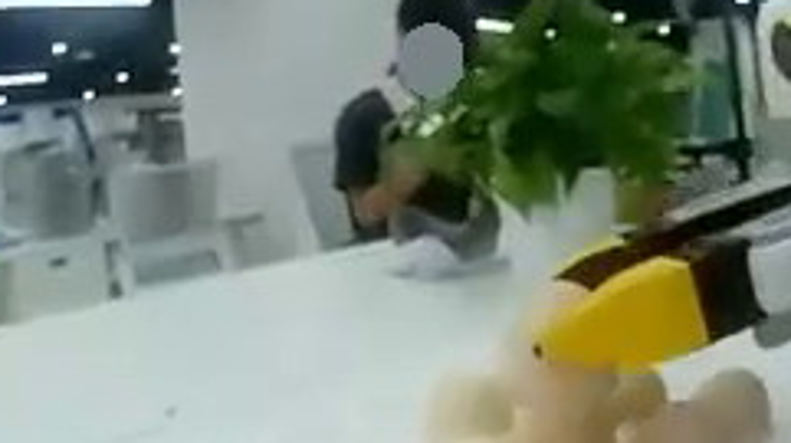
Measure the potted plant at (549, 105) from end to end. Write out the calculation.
Physical span ≈ 24.3 cm
Edge pixels: (487, 37), (628, 193)
Span in the image = √((628 − 487)² + (193 − 37)²) = 210 px
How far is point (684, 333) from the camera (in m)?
0.190
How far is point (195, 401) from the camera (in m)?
0.494
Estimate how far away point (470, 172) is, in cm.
81.1
